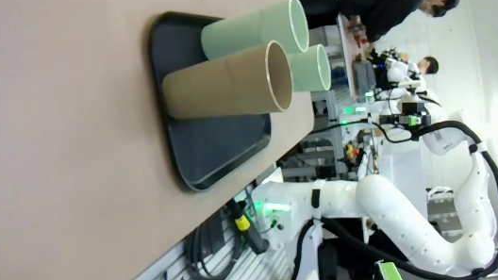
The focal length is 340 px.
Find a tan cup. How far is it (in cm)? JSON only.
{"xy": [249, 81], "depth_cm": 37.3}
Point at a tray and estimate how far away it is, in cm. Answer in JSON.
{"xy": [209, 147], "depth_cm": 53.5}
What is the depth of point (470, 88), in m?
4.264
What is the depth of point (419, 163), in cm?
235.7
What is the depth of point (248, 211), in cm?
88.0
